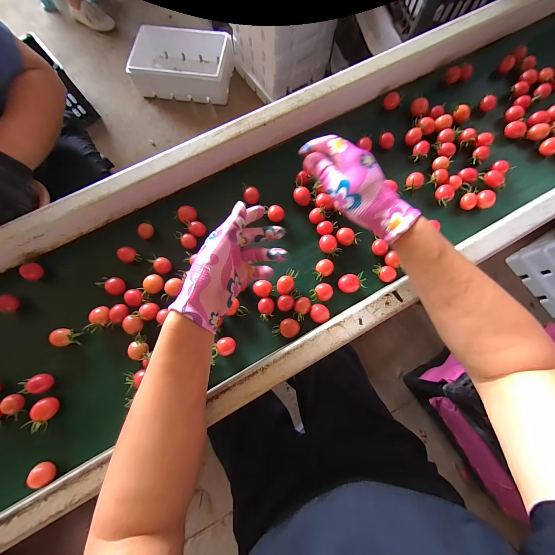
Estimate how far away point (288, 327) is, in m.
0.352
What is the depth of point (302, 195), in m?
0.398
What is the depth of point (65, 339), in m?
0.342
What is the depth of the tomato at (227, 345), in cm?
35.6
